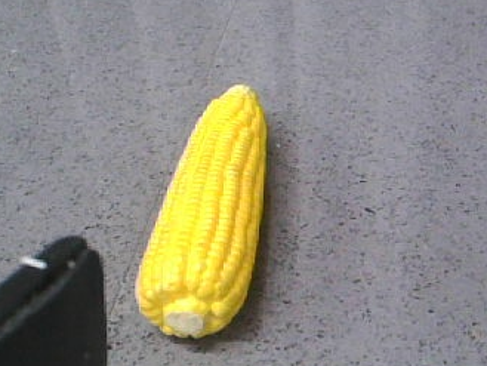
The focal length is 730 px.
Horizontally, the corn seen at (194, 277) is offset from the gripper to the left.
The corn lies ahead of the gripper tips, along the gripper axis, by 171 millimeters.
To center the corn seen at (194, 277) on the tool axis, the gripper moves 59 millimeters to the left and 120 millimeters down.
